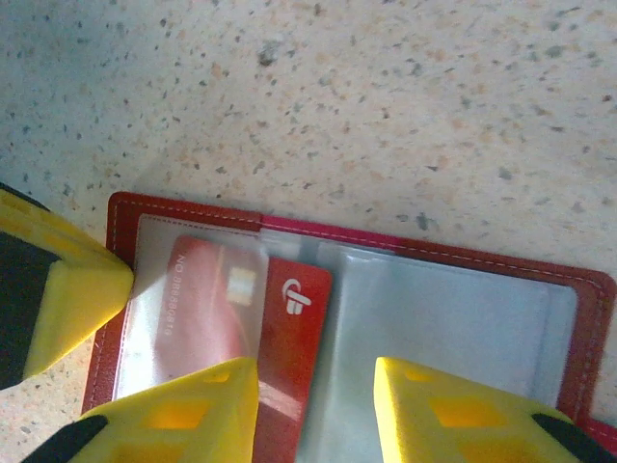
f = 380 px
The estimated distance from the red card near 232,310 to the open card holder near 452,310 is 6.8 cm.
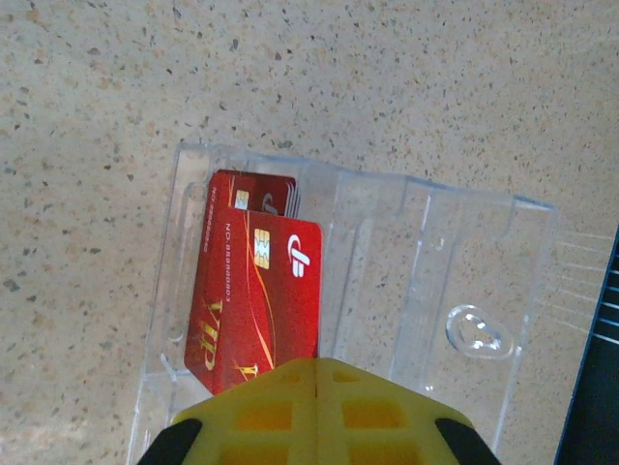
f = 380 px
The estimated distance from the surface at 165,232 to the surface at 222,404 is 10.4 cm.
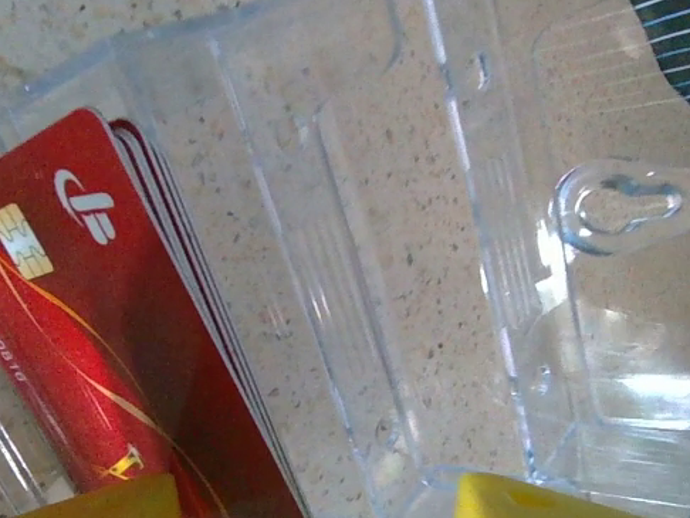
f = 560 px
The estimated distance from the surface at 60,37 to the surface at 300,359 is 9.9 cm.
